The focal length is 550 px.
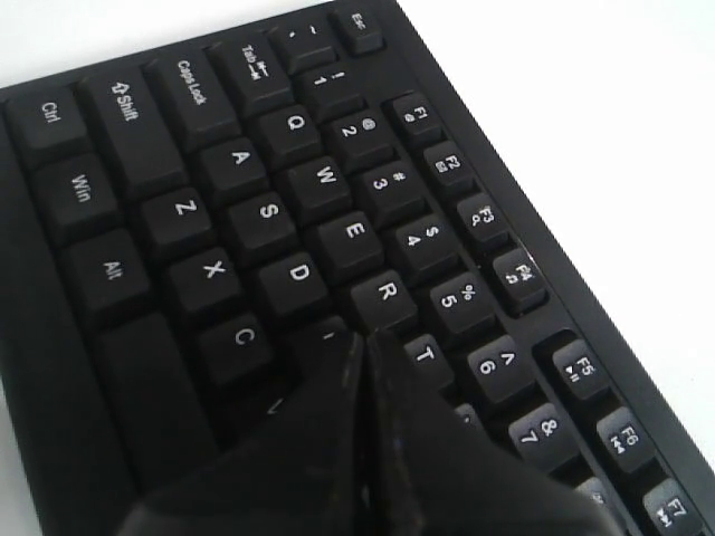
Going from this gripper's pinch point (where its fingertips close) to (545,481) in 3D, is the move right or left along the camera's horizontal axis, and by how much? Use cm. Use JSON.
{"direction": "right", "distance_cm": 1.9}

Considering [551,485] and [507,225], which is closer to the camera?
[551,485]

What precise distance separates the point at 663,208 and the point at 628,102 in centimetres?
4.7

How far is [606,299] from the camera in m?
0.182

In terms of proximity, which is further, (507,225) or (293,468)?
(507,225)

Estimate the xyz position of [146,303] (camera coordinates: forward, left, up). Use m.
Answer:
(0.133, 0.051, -0.014)

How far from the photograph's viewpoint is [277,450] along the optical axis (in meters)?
0.069

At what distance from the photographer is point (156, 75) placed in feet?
0.520

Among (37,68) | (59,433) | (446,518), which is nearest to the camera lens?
(446,518)

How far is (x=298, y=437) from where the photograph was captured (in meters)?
0.073

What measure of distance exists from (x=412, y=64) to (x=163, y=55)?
7.6cm

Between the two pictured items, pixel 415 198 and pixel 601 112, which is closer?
pixel 415 198

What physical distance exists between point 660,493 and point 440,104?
120 millimetres

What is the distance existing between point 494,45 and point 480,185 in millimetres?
85

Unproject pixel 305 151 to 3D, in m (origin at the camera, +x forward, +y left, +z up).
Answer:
(0.156, 0.015, 0.027)

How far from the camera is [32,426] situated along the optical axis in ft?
0.402

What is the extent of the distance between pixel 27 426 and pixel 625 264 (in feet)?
0.590

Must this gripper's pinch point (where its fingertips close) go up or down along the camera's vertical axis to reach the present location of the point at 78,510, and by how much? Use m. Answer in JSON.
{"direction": "down", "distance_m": 0.022}

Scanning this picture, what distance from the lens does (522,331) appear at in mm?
148

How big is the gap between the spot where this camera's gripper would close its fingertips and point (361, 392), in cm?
2.2

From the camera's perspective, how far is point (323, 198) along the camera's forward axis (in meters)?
0.150

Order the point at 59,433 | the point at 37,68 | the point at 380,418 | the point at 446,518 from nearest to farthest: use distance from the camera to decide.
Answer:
the point at 446,518, the point at 380,418, the point at 59,433, the point at 37,68

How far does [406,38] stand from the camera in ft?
0.594

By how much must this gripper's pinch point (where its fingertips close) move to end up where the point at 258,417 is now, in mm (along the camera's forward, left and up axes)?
(6, 24, -5)

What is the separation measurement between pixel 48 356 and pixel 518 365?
0.369ft

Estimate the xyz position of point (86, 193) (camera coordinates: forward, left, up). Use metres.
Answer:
(0.141, 0.068, 0.013)

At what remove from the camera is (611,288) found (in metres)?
0.184
